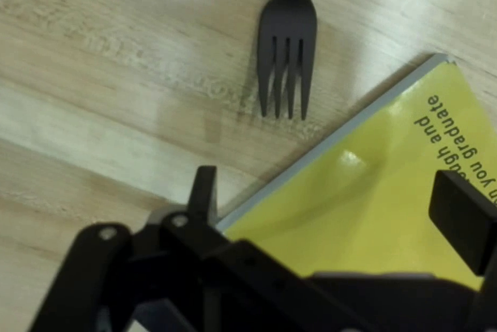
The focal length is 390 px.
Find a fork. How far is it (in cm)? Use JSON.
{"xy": [287, 20], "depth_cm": 16.9}
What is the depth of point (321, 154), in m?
0.18
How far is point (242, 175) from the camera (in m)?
0.19
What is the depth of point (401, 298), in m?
0.09
